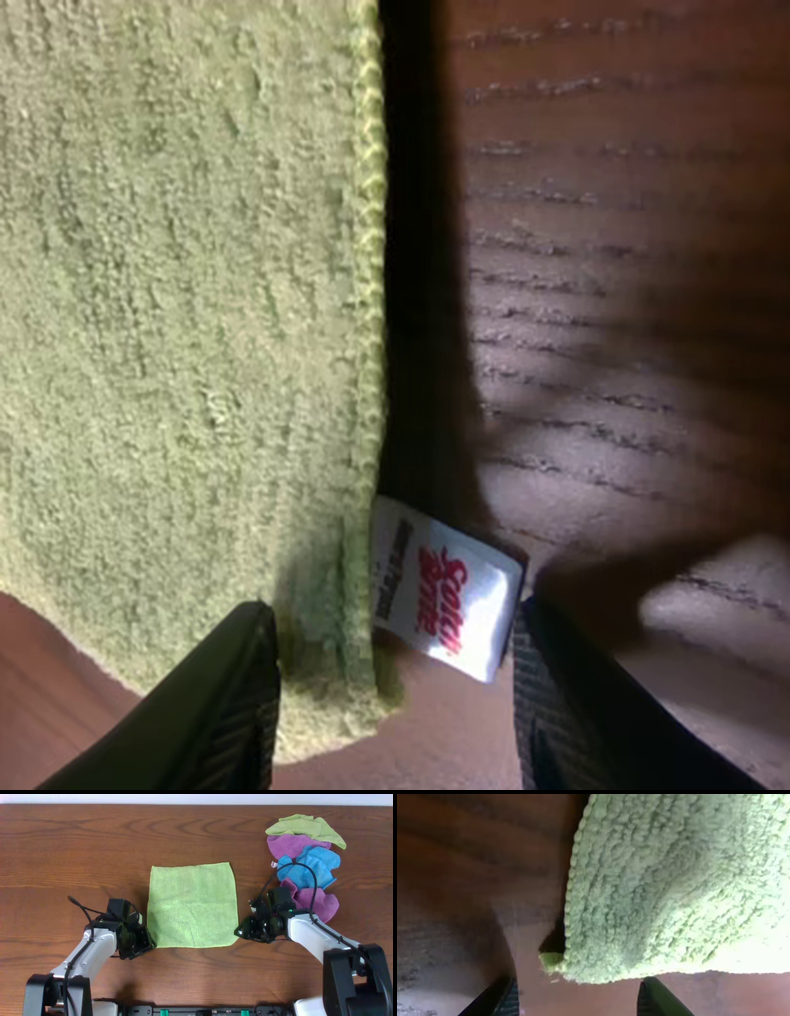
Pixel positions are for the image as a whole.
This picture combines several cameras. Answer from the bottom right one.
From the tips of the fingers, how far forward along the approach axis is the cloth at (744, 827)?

About 2.0 cm along the axis.

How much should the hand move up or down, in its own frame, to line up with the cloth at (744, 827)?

A correction of 4.1 cm up.

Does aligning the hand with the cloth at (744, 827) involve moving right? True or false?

True.

